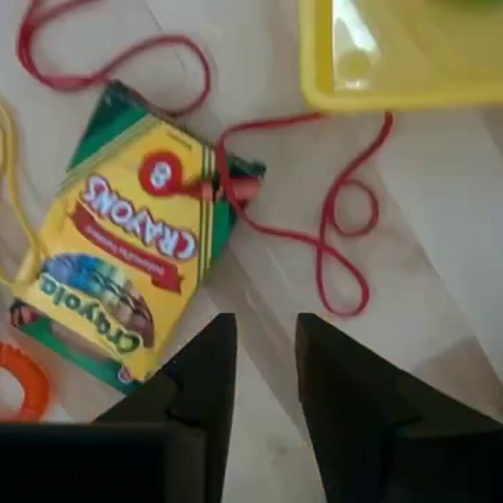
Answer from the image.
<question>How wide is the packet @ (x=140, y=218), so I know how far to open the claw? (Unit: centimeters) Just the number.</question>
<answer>6.7</answer>
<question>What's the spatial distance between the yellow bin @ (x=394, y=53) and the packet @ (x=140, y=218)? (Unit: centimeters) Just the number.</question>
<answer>11.7</answer>
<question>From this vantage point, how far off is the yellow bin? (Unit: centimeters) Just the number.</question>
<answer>17.3</answer>
